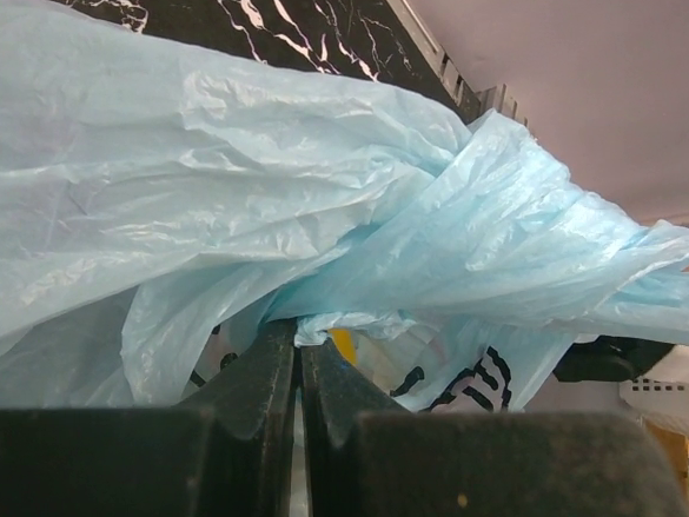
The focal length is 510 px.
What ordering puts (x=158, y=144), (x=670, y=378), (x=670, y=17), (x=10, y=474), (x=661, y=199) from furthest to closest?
(x=661, y=199)
(x=670, y=17)
(x=670, y=378)
(x=158, y=144)
(x=10, y=474)

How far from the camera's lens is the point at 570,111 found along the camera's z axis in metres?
0.598

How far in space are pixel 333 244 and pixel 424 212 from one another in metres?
0.023

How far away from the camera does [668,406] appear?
71.9 centimetres

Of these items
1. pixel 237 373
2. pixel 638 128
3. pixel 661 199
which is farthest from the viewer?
pixel 661 199

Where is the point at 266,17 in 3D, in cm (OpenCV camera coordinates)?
(-5.0, -15.5, 32.4)

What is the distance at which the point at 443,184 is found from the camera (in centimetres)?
12.9

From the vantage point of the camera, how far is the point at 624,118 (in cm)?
58.8

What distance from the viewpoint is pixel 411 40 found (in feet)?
1.512

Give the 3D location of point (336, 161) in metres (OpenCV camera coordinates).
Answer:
(-0.002, -0.024, 0.125)

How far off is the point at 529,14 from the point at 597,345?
340 mm

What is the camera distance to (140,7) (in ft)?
0.837

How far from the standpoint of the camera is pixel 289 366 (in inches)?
4.14

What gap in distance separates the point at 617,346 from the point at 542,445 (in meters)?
0.366

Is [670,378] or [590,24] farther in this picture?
[590,24]

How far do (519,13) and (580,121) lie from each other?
0.514 feet

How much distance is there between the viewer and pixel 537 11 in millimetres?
512

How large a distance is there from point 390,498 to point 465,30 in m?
0.584

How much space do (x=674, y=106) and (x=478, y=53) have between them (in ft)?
0.693

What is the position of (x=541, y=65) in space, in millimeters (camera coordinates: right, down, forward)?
(209, -206, 560)

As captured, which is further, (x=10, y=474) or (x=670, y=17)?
(x=670, y=17)

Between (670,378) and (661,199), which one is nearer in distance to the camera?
(670,378)

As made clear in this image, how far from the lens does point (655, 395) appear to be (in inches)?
28.69
